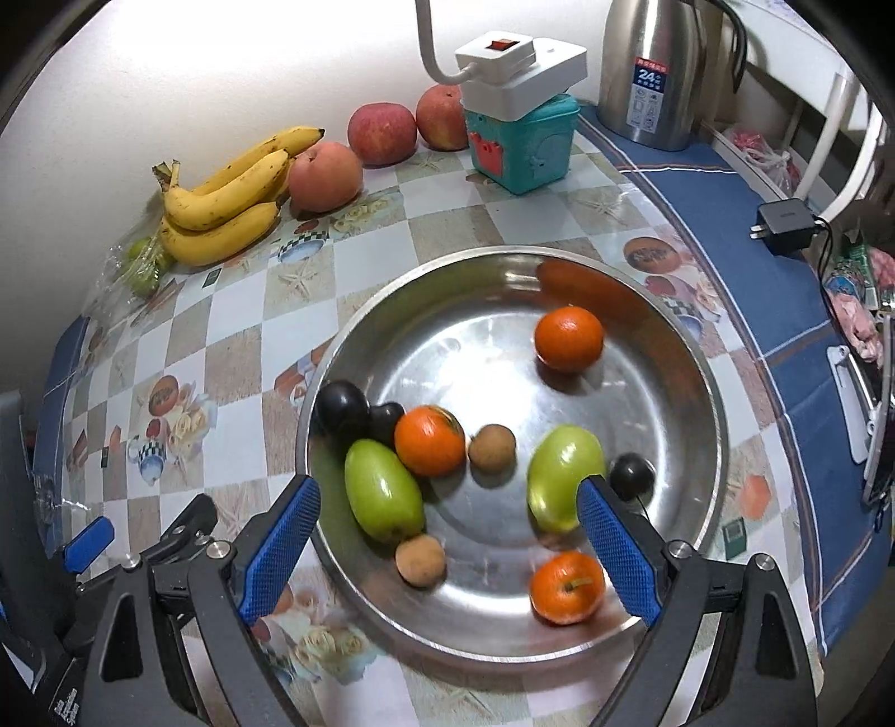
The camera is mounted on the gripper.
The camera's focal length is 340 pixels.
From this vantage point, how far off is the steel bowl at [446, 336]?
217 millimeters
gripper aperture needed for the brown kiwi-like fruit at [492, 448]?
24 millimeters
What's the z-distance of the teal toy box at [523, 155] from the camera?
220 millimeters
